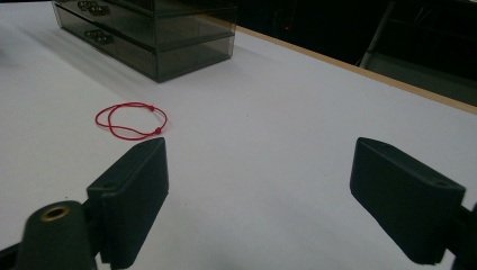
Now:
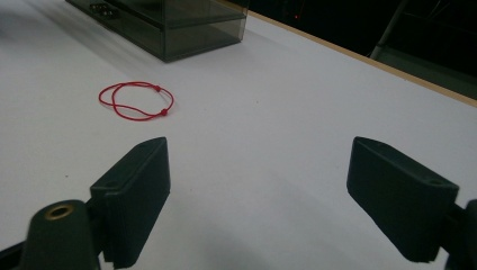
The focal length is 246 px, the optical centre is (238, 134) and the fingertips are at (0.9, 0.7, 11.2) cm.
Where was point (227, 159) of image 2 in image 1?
[220, 172]
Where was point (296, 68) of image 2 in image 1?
[285, 80]
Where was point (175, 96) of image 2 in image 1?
[169, 115]
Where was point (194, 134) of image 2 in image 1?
[187, 150]
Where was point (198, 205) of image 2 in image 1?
[192, 218]
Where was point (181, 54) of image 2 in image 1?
[174, 74]
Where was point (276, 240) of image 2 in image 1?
[269, 248]
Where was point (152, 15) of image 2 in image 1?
[143, 39]
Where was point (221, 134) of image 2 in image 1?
[213, 149]
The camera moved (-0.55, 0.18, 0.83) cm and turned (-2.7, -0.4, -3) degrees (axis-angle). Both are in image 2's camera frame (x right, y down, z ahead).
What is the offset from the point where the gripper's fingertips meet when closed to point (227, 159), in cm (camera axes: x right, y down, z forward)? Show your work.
In image 1: (220, 172)
Lens distortion: small
With the camera's turn undone = (220, 172) rotated by (2.7, 0.4, 3) degrees = (220, 159)
Shift in x = 220 - 227 = -7 px, too small to triangulate
Depth by eye ≈ 17.5 cm
Right of the camera = (x - centre x) * depth / focal length = (227 - 238) * 17.5 / 246 = -0.8 cm
Down from the camera = (y - centre y) * depth / focal length = (159 - 134) * 17.5 / 246 = 1.8 cm
Offset = (right, down, depth) - fingertips = (-0.8, 1.8, 17.5) - (0.9, 0.7, 11.2) = (-1.7, 1.1, 6.3) cm
Would the fingertips close on that exact spot? no
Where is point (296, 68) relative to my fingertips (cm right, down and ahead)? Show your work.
In image 1: (285, 80)
Lens distortion: small
With the camera's turn undone = (285, 80) rotated by (2.7, 0.4, 3) degrees = (290, 70)
Shift in x = 290 - 296 = -6 px, too small to triangulate
Depth by eye ≈ 31.4 cm
Right of the camera ≈ 7.5 cm
Down from the camera ≈ -8.6 cm
Offset = (right, down, depth) - fingertips = (7.5, -8.6, 31.4) - (0.9, 0.7, 11.2) = (6.6, -9.3, 20.2) cm
Would the fingertips close on that exact spot? no
